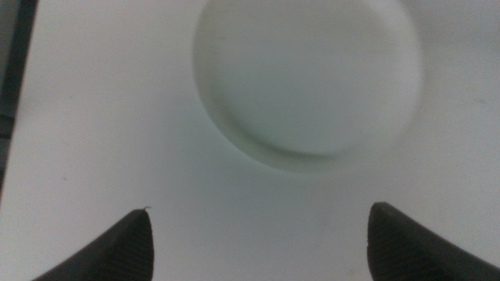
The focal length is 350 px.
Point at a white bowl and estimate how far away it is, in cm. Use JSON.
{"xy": [308, 78], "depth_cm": 30.4}
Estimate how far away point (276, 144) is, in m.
0.296
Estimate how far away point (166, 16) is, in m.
0.307
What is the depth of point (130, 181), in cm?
28.7
